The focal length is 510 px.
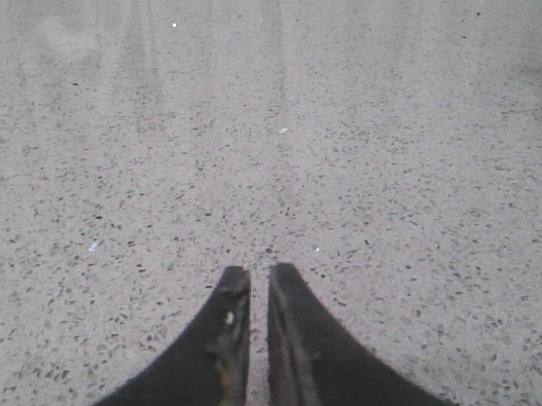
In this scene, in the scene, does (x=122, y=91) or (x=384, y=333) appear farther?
(x=122, y=91)

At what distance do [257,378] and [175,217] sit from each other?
0.084 m

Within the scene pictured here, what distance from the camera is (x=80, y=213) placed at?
0.715 ft

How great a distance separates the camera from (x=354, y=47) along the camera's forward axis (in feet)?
1.238

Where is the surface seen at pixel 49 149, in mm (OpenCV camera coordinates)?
(-115, -28, 261)

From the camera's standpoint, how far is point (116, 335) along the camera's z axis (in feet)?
0.546

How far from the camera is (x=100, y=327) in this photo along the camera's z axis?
0.169m

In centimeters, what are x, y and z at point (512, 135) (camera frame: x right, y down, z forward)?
(12.5, -3.5, 26.7)

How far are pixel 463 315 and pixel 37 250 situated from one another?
159 millimetres

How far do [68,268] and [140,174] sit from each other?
0.065m

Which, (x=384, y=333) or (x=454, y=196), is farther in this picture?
(x=454, y=196)

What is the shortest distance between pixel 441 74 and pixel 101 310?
0.857 feet

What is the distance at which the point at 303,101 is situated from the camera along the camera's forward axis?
0.997 feet

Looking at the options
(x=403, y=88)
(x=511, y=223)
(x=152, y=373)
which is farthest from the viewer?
(x=403, y=88)

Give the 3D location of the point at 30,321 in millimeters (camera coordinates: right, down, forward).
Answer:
(-81, 40, 171)

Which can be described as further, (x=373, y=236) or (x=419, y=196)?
(x=419, y=196)

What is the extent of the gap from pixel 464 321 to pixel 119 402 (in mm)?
137

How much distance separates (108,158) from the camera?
0.830ft

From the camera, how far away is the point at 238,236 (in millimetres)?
205

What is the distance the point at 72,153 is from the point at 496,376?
0.211 m

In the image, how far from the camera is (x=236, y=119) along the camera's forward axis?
285 millimetres

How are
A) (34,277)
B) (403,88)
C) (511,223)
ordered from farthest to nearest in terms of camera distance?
(403,88) > (511,223) > (34,277)

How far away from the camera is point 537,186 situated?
0.231m
